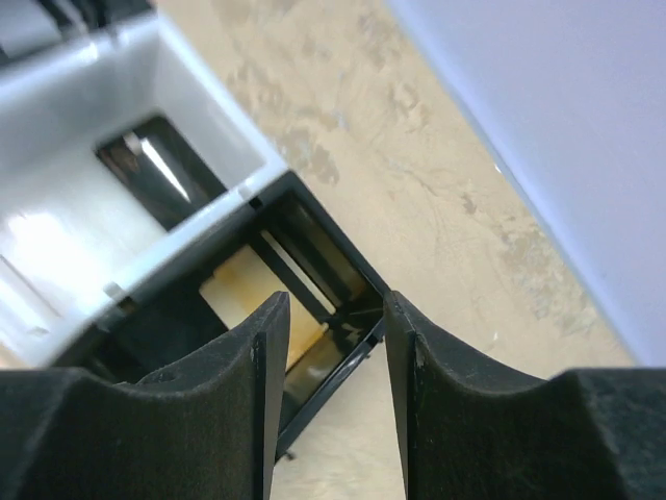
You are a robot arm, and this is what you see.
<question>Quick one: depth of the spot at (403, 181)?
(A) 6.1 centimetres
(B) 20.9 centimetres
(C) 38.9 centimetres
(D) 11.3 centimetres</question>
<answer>C</answer>
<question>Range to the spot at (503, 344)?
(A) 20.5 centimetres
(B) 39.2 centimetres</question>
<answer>B</answer>
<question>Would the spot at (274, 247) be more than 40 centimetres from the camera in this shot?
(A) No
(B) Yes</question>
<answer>A</answer>
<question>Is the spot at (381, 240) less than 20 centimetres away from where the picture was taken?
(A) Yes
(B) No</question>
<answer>B</answer>
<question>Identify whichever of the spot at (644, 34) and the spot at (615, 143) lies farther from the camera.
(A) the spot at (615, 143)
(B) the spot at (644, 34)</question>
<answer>A</answer>
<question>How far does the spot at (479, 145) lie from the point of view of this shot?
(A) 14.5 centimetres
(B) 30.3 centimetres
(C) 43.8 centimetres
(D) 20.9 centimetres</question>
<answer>C</answer>
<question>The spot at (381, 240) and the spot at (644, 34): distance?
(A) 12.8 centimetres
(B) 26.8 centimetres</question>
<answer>B</answer>
